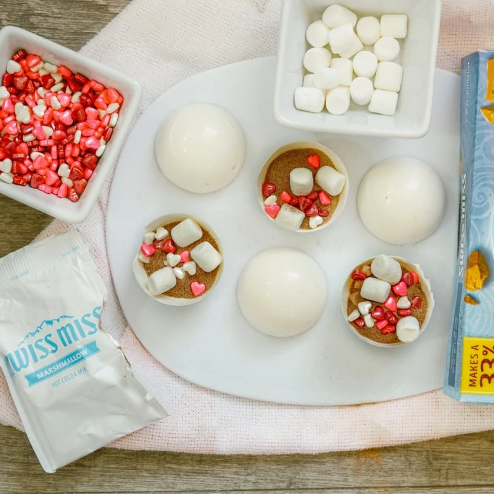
how wide the white oval plate at (251, 231) is, in m?
Answer: 0.227 meters wide.
the depth at the foil cocoa packet at (53, 348), in m?
Answer: Roughly 0.480 meters from the viewpoint.
Give me the longest visible dimension of the foil cocoa packet at (53, 348). I need it in m.
Answer: I'd say 0.120 meters.
In this picture, how far from the camera is the bowl of heart sprinkles at (42, 123), in m?
Answer: 0.461 meters from the camera.
How far away does the white oval plate at (251, 231) sit from the point where this was shot, in m?
Answer: Depth: 0.488 meters.
